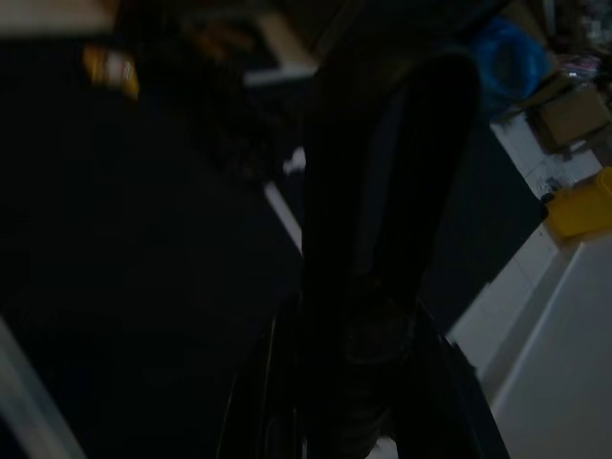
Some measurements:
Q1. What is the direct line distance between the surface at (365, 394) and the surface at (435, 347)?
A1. Approximately 16 mm.

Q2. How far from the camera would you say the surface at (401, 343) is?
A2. 70 mm or so.

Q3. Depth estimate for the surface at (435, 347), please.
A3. The surface at (435, 347) sits about 73 mm away.

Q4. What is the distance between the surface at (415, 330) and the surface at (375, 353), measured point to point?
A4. Straight line: 11 mm.

